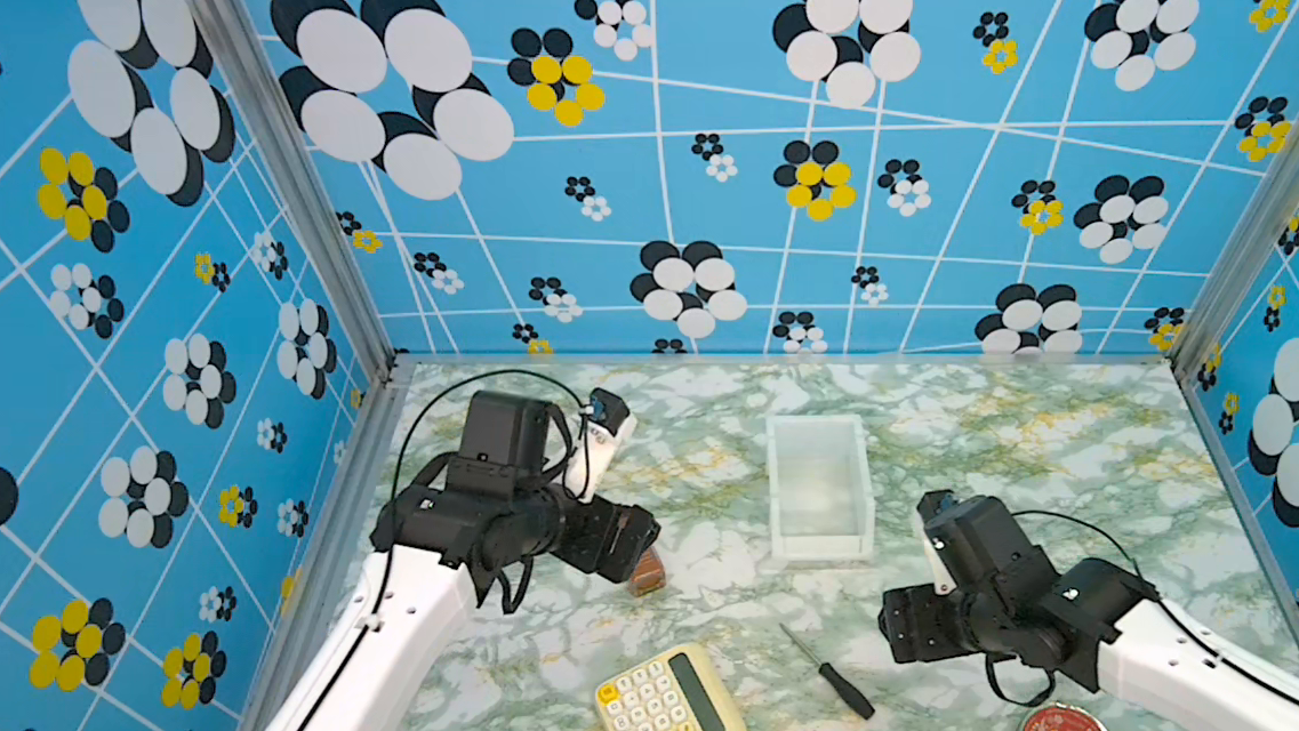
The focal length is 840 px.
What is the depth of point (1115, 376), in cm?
120.6
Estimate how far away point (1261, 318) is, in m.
1.087
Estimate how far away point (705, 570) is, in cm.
100.3
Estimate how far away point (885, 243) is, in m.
1.122
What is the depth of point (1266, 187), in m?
1.026
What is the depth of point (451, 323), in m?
1.223
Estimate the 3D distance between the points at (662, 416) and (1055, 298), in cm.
57.7
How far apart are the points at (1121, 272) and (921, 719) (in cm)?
66.1
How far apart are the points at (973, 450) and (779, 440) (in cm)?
27.5
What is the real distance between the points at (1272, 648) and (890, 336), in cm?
61.3
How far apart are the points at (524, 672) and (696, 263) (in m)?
0.574
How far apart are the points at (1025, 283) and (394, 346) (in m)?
0.920
